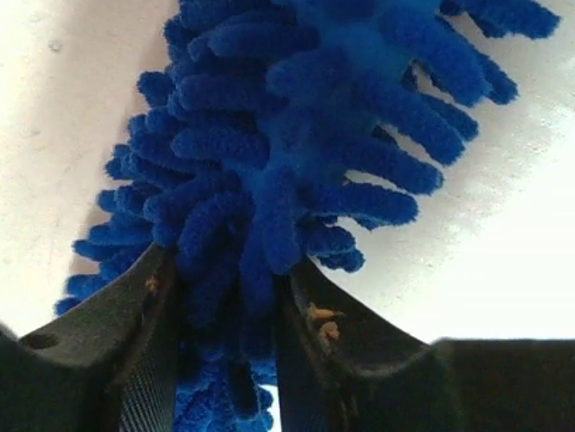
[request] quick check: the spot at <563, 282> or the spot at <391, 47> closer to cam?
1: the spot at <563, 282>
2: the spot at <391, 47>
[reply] 2
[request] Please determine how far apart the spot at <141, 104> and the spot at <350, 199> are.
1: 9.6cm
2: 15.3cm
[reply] 1
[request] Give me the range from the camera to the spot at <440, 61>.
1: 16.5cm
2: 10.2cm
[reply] 2
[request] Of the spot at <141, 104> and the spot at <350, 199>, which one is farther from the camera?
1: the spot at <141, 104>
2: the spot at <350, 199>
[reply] 1
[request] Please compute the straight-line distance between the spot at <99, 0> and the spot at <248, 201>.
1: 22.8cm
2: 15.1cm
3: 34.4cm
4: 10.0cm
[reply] 4
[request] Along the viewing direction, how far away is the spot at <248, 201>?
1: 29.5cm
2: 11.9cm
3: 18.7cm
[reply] 2
